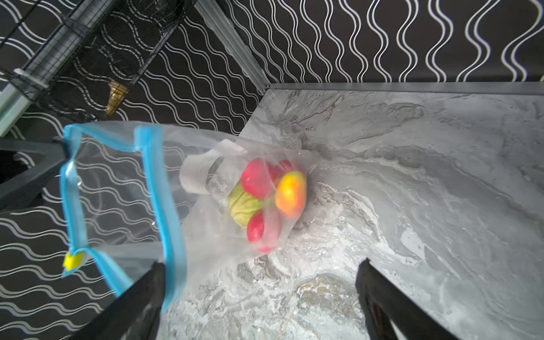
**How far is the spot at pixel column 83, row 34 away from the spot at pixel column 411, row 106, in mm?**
It's about 603 millimetres.

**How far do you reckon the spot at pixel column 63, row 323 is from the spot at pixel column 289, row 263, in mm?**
About 617 millimetres apart.

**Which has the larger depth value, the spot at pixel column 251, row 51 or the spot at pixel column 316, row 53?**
The spot at pixel column 251, row 51 is the more distant one.

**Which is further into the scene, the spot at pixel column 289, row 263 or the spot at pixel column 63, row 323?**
The spot at pixel column 63, row 323 is the farther one.

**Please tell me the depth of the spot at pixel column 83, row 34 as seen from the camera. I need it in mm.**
Roughly 357 millimetres from the viewpoint.

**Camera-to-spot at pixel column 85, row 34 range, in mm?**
I'd estimate 361 millimetres.

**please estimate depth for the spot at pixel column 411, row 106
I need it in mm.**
I'd estimate 314 millimetres.

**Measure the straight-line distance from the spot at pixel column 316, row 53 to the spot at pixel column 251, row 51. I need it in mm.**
That's roughly 222 millimetres.

